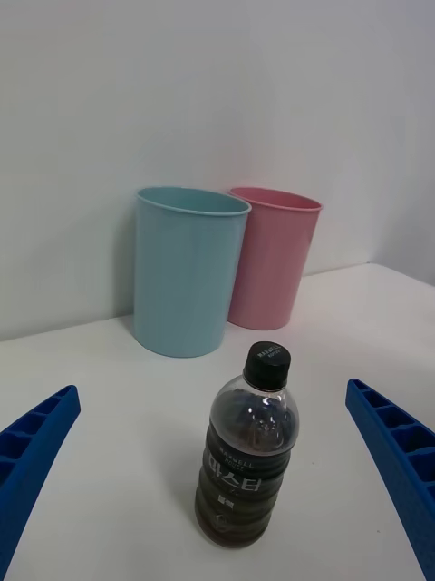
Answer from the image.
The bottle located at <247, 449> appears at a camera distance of 250 mm.
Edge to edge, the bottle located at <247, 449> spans 66 mm.
